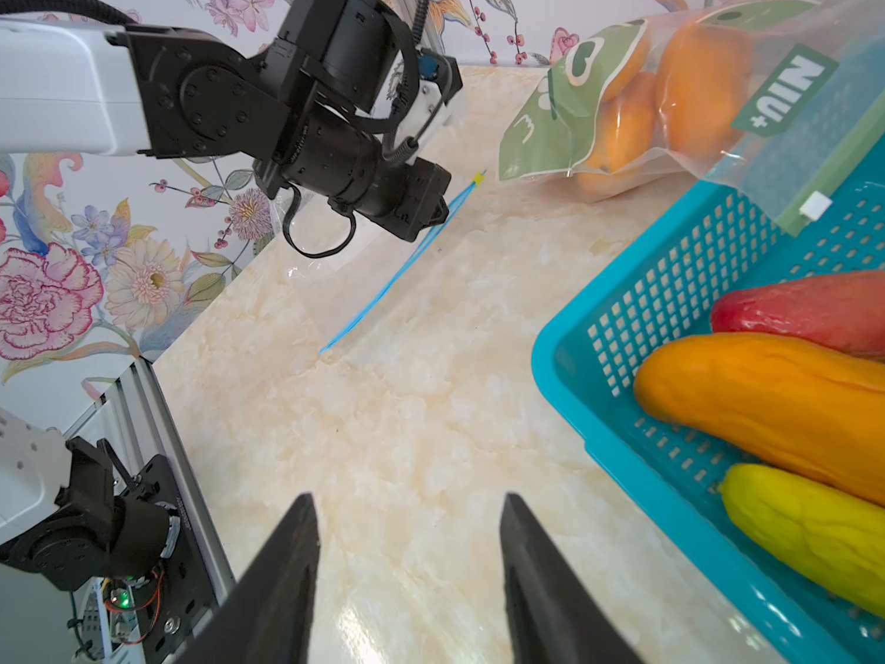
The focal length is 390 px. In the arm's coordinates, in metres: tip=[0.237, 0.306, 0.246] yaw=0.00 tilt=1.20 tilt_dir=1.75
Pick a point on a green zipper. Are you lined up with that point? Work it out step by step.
Green zipper: at (881, 126)
Going straight down, the gripper lands at: (560, 605)
Gap right in the picture ≈ 0.226 m
Gap up in the picture ≈ 0.180 m
Picture right, in the arm's axes = (cos(yaw), sin(yaw)) = (cos(0.00), sin(0.00)) = (1.000, 0.000)
Picture up, in the arm's axes = (-sin(yaw), cos(yaw)) = (0.000, 1.000)
Move = gap right * picture right + gap up * picture up = 0.226 * (1.000, 0.000) + 0.180 * (0.000, 1.000) = (0.226, 0.180) m
Goal = tip + move = (0.237, 0.306) + (0.226, 0.180) = (0.463, 0.486) m
Length of the move = sqrt(0.226^2 + 0.180^2) = 0.289 m
Lined up (within 0.02 m)? 0.289 >= 0.02, so no
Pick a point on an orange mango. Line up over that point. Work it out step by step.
Orange mango: at (815, 423)
Going straight down, the gripper lands at: (560, 605)
Gap right in the picture ≈ 0.152 m
Gap up in the picture ≈ 0.064 m
Picture right, in the arm's axes = (cos(yaw), sin(yaw)) = (cos(0.00), sin(0.00)) = (1.000, 0.000)
Picture up, in the arm's axes = (-sin(yaw), cos(yaw)) = (0.000, 1.000)
Move = gap right * picture right + gap up * picture up = 0.152 * (1.000, 0.000) + 0.064 * (0.000, 1.000) = (0.152, 0.064) m
Goal = tip + move = (0.237, 0.306) + (0.152, 0.064) = (0.389, 0.370) m
Length of the move = sqrt(0.152^2 + 0.064^2) = 0.165 m
Lined up already (within 0.02 m)? 0.165 >= 0.02, so no
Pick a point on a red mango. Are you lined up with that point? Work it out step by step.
Red mango: at (844, 312)
Going straight down, the gripper lands at: (560, 605)
Gap right in the picture ≈ 0.200 m
Gap up in the picture ≈ 0.124 m
Picture right, in the arm's axes = (cos(yaw), sin(yaw)) = (cos(0.00), sin(0.00)) = (1.000, 0.000)
Picture up, in the arm's axes = (-sin(yaw), cos(yaw)) = (0.000, 1.000)
Move = gap right * picture right + gap up * picture up = 0.200 * (1.000, 0.000) + 0.124 * (0.000, 1.000) = (0.200, 0.124) m
Goal = tip + move = (0.237, 0.306) + (0.200, 0.124) = (0.437, 0.430) m
Length of the move = sqrt(0.200^2 + 0.124^2) = 0.235 m
Lined up (within 0.02 m)? 0.235 >= 0.02, so no
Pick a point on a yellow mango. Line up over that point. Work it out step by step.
Yellow mango: at (864, 551)
Going straight down, the gripper lands at: (560, 605)
Gap right in the picture ≈ 0.148 m
Gap up in the picture ≈ 0.013 m
Picture right, in the arm's axes = (cos(yaw), sin(yaw)) = (cos(0.00), sin(0.00)) = (1.000, 0.000)
Picture up, in the arm's axes = (-sin(yaw), cos(yaw)) = (0.000, 1.000)
Move = gap right * picture right + gap up * picture up = 0.148 * (1.000, 0.000) + 0.013 * (0.000, 1.000) = (0.148, 0.013) m
Goal = tip + move = (0.237, 0.306) + (0.148, 0.013) = (0.385, 0.319) m
Length of the move = sqrt(0.148^2 + 0.013^2) = 0.149 m
Lined up already (within 0.02 m)? 0.149 >= 0.02, so no
